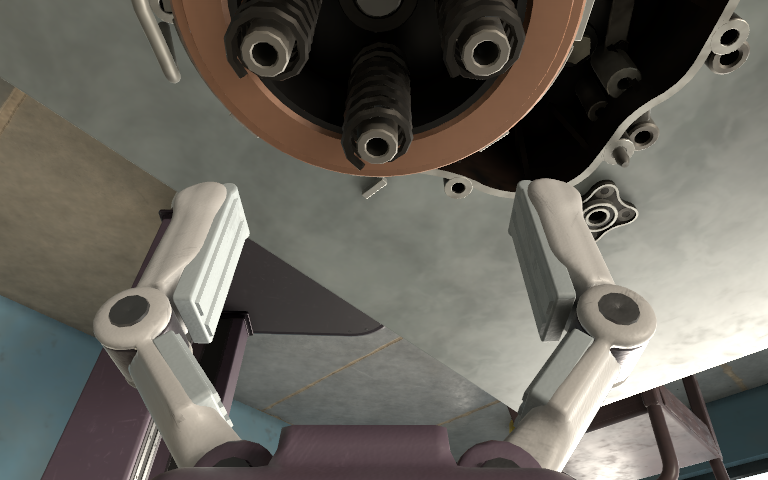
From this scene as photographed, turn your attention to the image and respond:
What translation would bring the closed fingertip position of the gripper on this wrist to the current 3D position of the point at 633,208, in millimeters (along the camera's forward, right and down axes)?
(315, 212, -20)

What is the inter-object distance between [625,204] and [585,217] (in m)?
0.033

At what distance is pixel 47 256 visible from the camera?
63.67 inches

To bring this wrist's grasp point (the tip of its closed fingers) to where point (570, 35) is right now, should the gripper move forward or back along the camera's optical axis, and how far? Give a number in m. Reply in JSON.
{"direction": "forward", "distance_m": 0.020}

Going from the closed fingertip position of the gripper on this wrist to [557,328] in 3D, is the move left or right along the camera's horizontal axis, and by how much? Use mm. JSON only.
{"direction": "right", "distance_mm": 35}

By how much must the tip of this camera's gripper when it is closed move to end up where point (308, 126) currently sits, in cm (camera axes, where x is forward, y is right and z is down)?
(4.0, -2.2, -2.9)

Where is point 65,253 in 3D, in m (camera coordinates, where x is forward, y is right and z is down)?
(1.607, -0.993, 0.042)

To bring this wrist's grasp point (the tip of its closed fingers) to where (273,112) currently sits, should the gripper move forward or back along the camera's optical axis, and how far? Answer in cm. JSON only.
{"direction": "forward", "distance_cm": 3.6}

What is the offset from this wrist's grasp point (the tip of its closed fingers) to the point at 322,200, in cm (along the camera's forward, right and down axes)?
(32.0, -5.1, -2.8)

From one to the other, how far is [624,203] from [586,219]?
32mm

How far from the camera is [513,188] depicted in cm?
23.6

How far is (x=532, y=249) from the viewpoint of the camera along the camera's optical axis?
104 millimetres

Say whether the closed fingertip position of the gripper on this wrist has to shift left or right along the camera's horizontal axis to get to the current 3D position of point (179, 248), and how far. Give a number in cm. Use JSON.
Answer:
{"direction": "left", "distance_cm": 3.8}

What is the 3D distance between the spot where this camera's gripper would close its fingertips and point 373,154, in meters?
0.025

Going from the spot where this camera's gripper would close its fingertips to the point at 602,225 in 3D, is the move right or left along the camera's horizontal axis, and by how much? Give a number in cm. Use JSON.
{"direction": "right", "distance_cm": 19.2}

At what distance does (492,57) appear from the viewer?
0.121 meters

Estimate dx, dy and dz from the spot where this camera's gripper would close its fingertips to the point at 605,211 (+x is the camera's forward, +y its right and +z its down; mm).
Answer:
(315, 188, -18)

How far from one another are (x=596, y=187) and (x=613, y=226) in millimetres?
51

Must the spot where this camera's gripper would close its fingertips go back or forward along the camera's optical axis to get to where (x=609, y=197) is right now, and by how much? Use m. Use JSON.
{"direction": "forward", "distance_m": 0.311}

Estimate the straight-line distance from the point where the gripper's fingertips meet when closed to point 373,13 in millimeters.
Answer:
67
